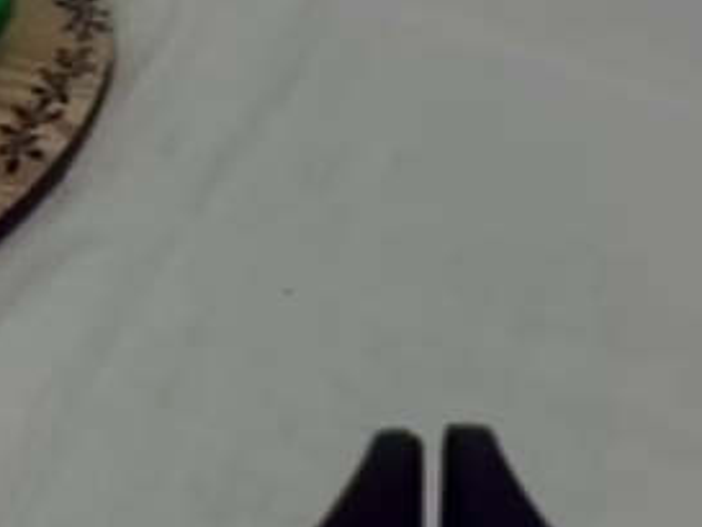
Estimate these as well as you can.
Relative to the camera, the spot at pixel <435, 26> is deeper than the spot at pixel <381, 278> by 11.1 cm.
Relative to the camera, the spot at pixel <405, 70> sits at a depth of 44.4 cm.
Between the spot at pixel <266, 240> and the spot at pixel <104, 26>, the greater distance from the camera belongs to the spot at pixel <104, 26>.
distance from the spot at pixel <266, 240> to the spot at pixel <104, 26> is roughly 13.9 cm
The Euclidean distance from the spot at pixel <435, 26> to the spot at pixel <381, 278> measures 16.6 cm.
